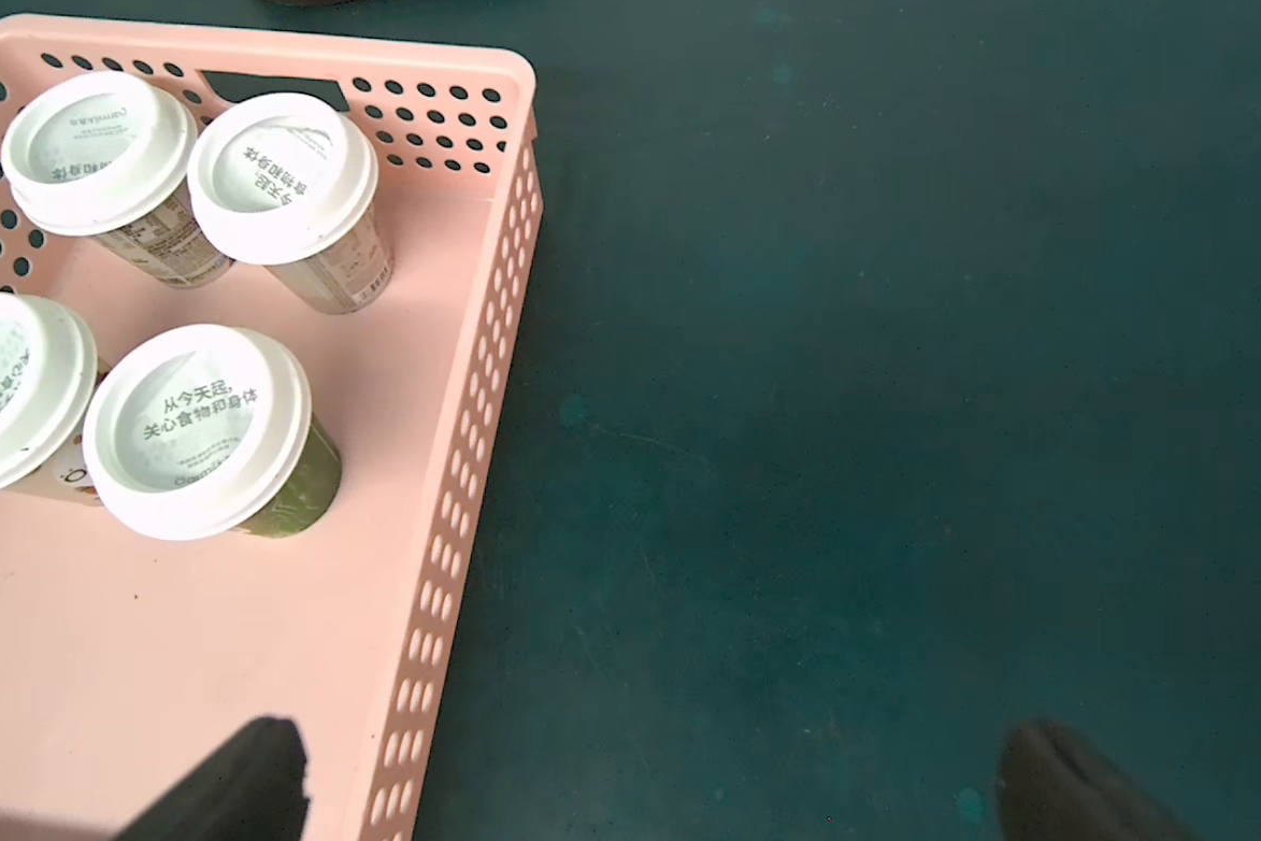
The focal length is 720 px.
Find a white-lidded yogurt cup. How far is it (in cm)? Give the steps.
Position in the image: (283, 172)
Opposite edges: (260, 265), (349, 120)
Size in the image = sqrt((349 - 260)^2 + (265 - 120)^2) = 170 px
True size: about 6.6 cm
Depth = focal length * true size / size in the image = 720 * 6.6 / 170 = 28.0 cm
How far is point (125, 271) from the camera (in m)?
0.367
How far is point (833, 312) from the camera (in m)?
0.354
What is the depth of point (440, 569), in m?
0.264
